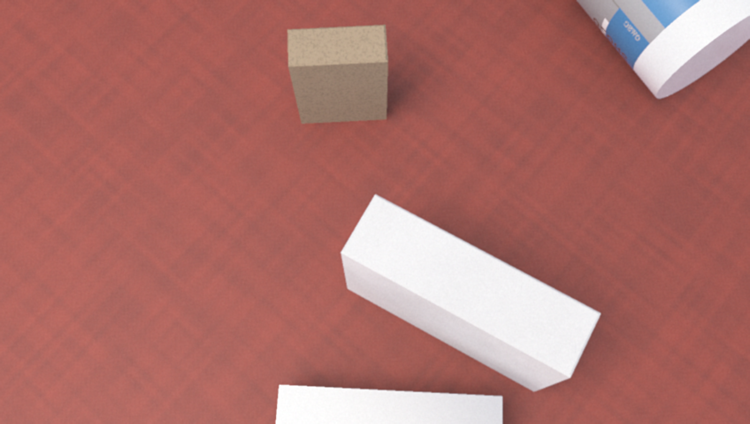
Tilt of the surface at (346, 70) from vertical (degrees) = 0
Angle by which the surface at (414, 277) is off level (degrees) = 0
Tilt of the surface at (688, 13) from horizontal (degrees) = 31
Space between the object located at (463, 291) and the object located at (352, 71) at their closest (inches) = 2.1
